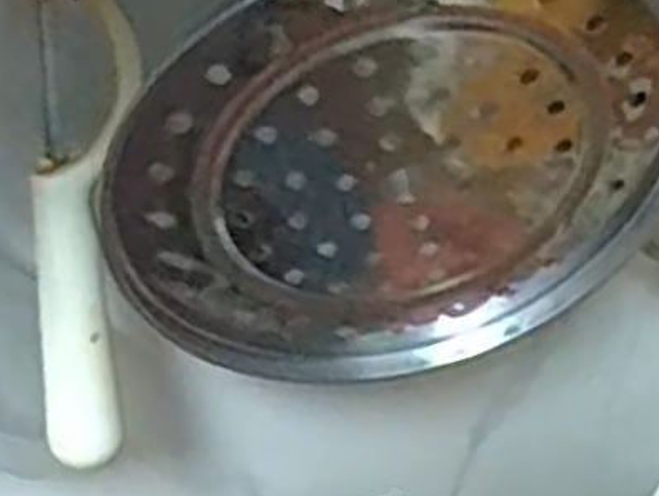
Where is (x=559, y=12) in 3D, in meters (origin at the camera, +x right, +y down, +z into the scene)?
(0.067, -0.068, 0.349)

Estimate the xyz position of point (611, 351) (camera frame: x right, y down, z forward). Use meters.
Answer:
(0.134, 0.049, 0.570)

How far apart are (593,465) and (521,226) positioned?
0.256m

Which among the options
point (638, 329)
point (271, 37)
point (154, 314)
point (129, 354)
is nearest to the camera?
point (271, 37)

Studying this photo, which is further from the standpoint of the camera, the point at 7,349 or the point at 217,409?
the point at 217,409

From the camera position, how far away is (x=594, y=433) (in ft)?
2.006

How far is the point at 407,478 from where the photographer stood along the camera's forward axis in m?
0.583

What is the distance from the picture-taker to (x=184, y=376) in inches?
18.99

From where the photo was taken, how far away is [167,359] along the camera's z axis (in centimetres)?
47.2

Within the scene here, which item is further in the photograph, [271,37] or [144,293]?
[144,293]

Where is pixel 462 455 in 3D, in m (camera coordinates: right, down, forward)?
(0.065, 0.100, 0.584)

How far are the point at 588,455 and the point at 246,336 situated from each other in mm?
262

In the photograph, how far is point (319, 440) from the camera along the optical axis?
544 millimetres

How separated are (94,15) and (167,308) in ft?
0.343

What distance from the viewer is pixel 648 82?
1.239 ft

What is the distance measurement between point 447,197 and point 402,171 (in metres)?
0.023

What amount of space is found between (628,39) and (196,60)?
0.132 m

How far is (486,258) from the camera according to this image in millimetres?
426

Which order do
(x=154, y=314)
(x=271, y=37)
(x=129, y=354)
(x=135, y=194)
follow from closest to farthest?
(x=271, y=37) → (x=135, y=194) → (x=154, y=314) → (x=129, y=354)

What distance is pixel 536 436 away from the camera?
1.953 feet

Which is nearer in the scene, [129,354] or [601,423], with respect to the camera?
[129,354]

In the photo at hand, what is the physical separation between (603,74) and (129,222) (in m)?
0.153

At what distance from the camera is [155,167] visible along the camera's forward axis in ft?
1.179
